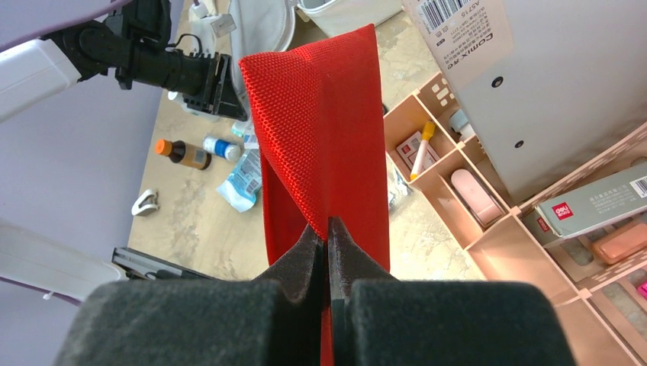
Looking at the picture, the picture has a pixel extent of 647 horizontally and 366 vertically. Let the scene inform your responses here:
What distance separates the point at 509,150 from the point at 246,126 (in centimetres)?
46.7

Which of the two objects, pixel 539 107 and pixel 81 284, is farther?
pixel 81 284

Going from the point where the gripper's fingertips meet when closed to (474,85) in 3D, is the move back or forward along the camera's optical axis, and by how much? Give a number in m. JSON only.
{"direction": "forward", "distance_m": 0.057}

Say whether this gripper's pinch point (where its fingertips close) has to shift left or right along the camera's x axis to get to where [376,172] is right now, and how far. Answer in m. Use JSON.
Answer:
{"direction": "right", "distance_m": 0.024}

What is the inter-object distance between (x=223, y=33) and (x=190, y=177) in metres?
0.303

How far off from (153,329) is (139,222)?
0.846 metres

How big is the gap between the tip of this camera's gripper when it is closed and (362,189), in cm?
2.2

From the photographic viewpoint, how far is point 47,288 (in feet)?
1.362

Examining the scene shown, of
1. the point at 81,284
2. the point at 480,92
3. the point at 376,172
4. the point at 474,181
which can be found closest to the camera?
the point at 376,172

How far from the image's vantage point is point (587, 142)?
0.981 feet

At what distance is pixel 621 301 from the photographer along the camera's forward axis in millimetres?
305

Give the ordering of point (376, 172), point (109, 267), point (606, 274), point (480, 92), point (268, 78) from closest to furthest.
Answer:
1. point (268, 78)
2. point (376, 172)
3. point (480, 92)
4. point (606, 274)
5. point (109, 267)

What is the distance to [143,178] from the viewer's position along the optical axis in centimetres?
78.3

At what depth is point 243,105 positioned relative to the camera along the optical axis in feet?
1.950

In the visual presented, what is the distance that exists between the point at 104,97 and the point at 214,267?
0.471 m

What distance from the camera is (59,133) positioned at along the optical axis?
669 mm

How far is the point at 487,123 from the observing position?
0.783 ft

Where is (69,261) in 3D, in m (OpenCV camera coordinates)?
(-0.343, 0.096, 0.432)

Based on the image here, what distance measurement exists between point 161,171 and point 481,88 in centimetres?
72.2

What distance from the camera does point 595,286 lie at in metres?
0.253

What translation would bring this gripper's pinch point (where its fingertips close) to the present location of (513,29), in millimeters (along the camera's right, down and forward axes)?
(104, -104, 33)

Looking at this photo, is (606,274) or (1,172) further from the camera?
(1,172)

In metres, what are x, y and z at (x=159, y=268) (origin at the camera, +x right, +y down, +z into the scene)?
(-0.353, 0.165, 0.681)

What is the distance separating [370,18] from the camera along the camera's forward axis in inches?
19.36

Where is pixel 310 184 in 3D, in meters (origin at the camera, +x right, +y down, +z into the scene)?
(-0.006, -0.001, 0.110)

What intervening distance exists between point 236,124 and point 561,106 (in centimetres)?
52.5

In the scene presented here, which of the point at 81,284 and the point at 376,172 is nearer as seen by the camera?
the point at 376,172
